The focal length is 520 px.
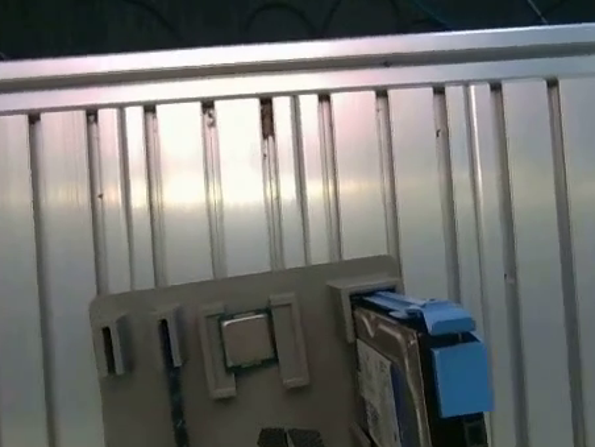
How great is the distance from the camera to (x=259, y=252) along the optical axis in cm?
35.3

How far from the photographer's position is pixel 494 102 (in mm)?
381

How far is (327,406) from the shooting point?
0.342 m

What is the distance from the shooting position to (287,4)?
1.237 m

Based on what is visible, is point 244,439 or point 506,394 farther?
point 506,394

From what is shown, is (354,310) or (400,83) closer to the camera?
(354,310)

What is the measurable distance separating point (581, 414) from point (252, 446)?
0.229 meters

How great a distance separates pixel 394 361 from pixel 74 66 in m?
0.284

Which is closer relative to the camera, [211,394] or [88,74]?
[211,394]

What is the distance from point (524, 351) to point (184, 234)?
24.6cm

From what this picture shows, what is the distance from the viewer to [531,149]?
37.7 centimetres

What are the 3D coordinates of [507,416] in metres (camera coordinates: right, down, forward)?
(0.143, 0.132, 0.362)

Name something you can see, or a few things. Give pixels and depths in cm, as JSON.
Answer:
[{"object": "blue rails", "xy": [453, 361], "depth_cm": 19.9}, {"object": "processor chip", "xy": [245, 338], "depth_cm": 33.2}]

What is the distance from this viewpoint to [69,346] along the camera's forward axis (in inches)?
13.32

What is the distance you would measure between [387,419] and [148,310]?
0.167 meters

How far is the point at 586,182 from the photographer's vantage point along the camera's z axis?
380 millimetres

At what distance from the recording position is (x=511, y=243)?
374 mm

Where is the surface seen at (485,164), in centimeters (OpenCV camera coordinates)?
(12.9, -4.0, 37.4)
